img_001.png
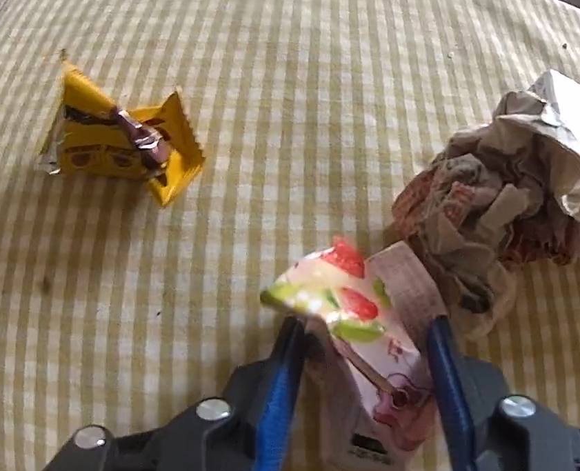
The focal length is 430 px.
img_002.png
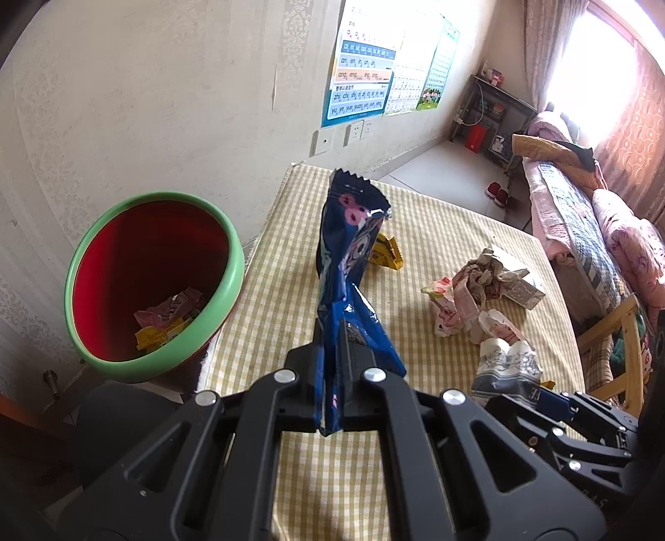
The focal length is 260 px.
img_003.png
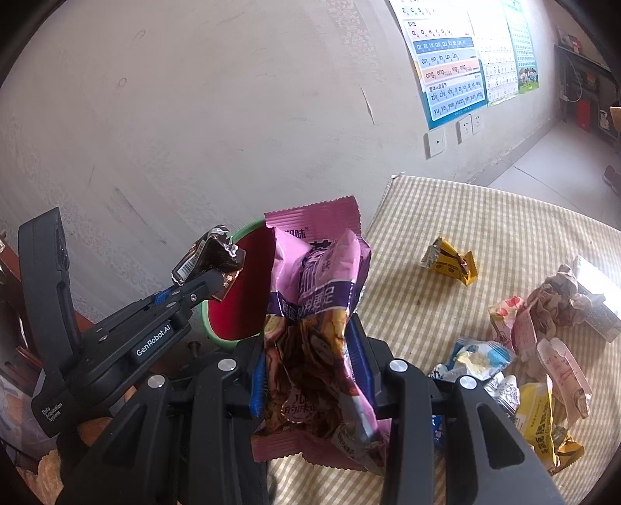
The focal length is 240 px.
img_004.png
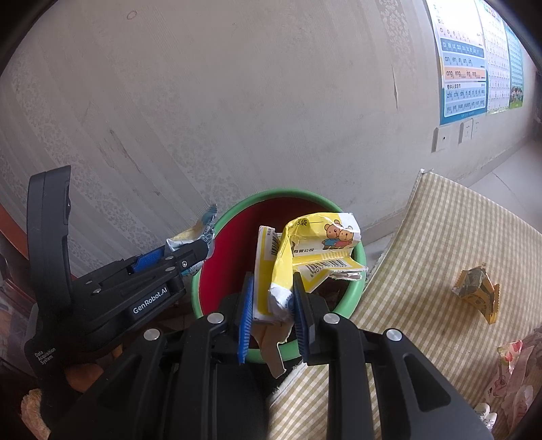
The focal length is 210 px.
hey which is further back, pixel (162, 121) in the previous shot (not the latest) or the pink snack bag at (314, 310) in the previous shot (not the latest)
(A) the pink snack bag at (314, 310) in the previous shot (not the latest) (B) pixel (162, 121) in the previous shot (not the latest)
B
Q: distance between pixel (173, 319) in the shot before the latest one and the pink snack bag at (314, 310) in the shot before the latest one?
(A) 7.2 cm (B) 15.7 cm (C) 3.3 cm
A
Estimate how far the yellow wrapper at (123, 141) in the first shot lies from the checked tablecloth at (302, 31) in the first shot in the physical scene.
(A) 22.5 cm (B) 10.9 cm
B
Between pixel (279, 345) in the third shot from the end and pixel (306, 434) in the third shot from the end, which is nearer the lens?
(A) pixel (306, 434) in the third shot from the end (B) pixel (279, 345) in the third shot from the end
A
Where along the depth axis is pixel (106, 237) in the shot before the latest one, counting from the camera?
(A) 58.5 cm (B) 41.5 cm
B
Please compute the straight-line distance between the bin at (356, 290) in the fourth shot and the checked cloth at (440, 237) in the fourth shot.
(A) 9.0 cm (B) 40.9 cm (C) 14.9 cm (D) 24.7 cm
C
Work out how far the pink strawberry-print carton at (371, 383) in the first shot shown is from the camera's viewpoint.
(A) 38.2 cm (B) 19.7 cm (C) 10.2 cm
C
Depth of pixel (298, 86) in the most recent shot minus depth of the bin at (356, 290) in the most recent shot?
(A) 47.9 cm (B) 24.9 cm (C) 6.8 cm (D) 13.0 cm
D
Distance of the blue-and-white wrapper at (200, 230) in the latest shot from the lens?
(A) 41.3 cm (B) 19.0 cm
B
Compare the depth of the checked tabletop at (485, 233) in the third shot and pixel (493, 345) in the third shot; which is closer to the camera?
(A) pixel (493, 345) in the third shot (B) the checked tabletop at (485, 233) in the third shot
A
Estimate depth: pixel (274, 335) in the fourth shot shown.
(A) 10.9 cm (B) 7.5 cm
A
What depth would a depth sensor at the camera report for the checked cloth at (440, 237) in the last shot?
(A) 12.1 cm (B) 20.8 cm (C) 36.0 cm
B
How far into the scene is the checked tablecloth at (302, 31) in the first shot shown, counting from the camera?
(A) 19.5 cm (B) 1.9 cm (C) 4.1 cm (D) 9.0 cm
A
